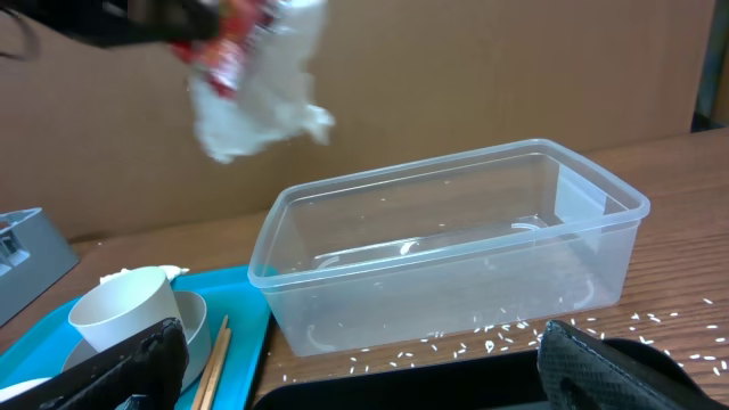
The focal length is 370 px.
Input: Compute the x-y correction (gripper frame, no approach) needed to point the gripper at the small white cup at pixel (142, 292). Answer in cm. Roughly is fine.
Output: 20 cm to the left, 14 cm down
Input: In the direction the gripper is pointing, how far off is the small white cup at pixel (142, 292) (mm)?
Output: 194 mm
